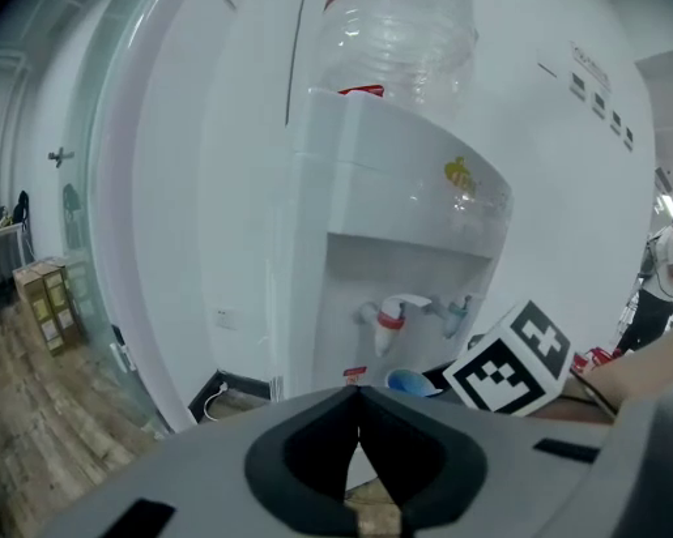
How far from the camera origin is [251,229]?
51.8 centimetres

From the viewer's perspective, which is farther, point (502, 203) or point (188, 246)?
point (188, 246)

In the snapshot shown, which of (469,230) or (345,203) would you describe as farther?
(469,230)

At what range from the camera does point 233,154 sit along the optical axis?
465 millimetres

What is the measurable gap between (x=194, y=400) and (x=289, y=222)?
800mm

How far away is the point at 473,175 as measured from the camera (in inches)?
6.42

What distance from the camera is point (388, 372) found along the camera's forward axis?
0.844 feet

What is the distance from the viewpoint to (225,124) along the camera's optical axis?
442 millimetres

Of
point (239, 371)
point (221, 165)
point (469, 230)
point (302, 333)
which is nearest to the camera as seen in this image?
point (302, 333)

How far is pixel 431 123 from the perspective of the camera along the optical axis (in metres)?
0.131

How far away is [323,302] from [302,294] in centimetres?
2.5

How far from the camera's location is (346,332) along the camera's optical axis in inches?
7.91

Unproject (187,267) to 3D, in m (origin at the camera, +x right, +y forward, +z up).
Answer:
(-0.438, 0.512, 0.015)

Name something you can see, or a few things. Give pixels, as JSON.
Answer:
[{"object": "clear ribbed bottle", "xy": [392, 17]}]

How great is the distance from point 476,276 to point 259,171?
20.62 inches

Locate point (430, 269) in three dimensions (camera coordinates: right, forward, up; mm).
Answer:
(100, 198, 1)

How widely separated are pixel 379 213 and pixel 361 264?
0.143 feet

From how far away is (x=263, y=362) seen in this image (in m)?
0.652
